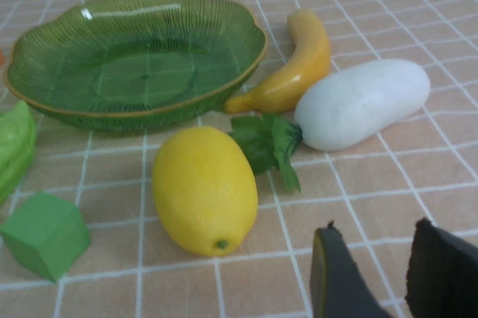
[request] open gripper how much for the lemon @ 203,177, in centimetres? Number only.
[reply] 6.2
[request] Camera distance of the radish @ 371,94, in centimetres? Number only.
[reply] 31.7
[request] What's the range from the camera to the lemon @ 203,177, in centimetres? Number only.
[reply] 24.3
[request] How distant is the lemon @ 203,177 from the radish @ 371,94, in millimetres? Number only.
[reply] 154
